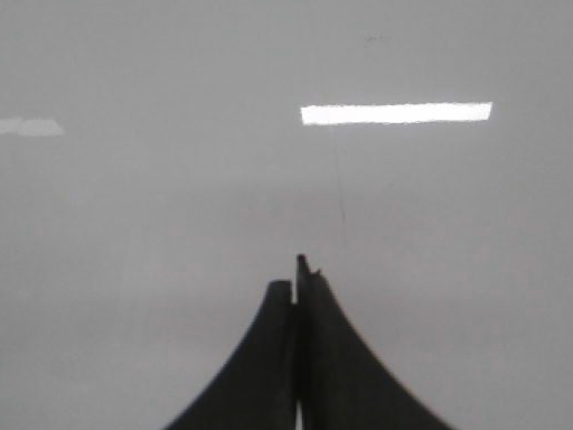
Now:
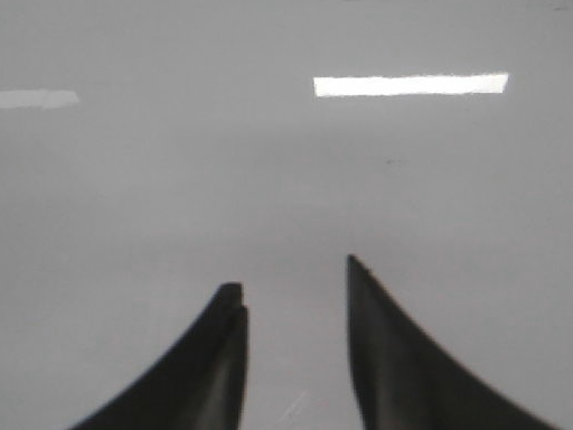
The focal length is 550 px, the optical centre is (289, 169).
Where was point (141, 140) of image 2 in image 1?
[93, 17]
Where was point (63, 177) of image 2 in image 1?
[4, 58]
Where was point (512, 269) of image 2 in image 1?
[505, 145]
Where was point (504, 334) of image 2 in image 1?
[498, 215]
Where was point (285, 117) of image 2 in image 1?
out of view
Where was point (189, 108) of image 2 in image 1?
out of view
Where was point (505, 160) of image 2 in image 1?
[495, 31]
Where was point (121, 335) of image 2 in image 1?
[64, 226]
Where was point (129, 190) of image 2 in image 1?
[78, 70]
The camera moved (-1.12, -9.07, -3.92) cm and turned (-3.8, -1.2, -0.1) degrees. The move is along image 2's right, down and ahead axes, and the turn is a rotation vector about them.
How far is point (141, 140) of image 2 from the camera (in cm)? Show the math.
Same point in image 1: (93, 17)
Lens distortion: small
With the camera's turn undone = (93, 17) rotated by (3.8, 1.2, 0.1) degrees = (102, -22)
Shift in y = -22 - 140 = -162 px
Pixels from centre = -22 - 169 = -191 px
Depth = (focal length * move down - pixels from centre * move ahead) / shift = (550 * (-9.07) - (-191) * (-3.92)) / (-162) = (-4988.5 - 748.72) / (-162) = -5737.22 / (-162) = 35.4 cm
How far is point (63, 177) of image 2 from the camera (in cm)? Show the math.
Same point in image 1: (4, 58)
Lens distortion: small
With the camera's turn undone = (4, 58) rotated by (3.8, 1.2, 0.1) degrees = (14, 20)
Shift in y = 20 - 177 = -157 px
Pixels from centre = 20 - 169 = -149 px
Depth = (focal length * move down - pixels from centre * move ahead) / shift = (550 * (-9.07) - (-149) * (-3.92)) / (-157) = (-4988.5 - 584.08) / (-157) = -5572.58 / (-157) = 35.5 cm
